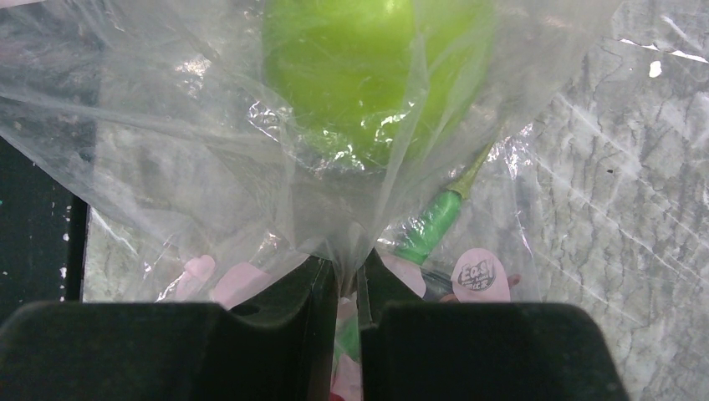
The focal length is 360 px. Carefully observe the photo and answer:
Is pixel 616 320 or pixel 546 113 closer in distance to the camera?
pixel 546 113

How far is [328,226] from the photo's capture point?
0.184 meters

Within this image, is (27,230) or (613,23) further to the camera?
(27,230)

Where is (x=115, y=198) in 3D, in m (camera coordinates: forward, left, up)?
(0.186, 0.127, 0.000)

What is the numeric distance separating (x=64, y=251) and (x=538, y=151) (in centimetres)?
25.1

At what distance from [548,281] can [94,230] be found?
0.241 meters

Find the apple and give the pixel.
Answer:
(359, 67)

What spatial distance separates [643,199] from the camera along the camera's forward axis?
0.179 meters

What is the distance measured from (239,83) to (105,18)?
0.227 feet

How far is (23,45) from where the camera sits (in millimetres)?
172

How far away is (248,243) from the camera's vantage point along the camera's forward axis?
18.8 centimetres

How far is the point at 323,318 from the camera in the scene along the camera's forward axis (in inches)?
3.42

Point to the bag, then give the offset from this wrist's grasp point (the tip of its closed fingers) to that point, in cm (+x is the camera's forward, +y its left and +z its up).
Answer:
(167, 125), offset (2.8, 9.0, 5.5)

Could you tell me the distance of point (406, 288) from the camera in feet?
0.295

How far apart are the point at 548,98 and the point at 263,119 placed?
0.136 meters

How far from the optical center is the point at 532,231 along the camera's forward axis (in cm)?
18.4

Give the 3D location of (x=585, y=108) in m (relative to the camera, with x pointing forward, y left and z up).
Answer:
(0.171, -0.107, 0.043)

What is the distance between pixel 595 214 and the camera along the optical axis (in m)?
0.181
